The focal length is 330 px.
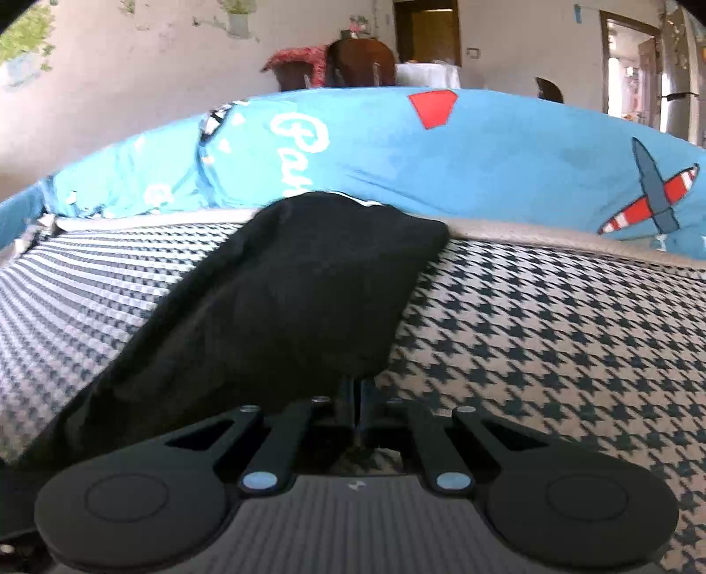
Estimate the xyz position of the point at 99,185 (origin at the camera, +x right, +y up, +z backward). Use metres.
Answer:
(-0.562, 0.266, -0.521)

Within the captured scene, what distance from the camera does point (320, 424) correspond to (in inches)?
3.41

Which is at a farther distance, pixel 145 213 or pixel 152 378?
pixel 145 213

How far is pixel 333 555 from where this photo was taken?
0.125 ft

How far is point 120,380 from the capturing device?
0.179 metres

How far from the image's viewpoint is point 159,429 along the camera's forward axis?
6.36 inches

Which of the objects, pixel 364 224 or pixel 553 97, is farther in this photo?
pixel 553 97

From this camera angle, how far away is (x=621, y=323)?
0.642 ft

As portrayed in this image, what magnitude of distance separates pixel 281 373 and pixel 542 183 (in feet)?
1.093

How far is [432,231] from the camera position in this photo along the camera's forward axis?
11.44 inches

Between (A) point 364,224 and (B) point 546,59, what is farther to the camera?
(B) point 546,59

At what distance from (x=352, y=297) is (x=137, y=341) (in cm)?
16.2

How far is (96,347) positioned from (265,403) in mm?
197

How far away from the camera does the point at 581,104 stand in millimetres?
2382

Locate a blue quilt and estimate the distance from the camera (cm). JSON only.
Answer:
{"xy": [486, 159], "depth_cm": 32.2}

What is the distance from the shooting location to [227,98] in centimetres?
140.7

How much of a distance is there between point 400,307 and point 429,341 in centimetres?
3.1

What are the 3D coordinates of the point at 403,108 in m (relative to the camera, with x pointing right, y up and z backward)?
(0.056, 0.232, -0.333)
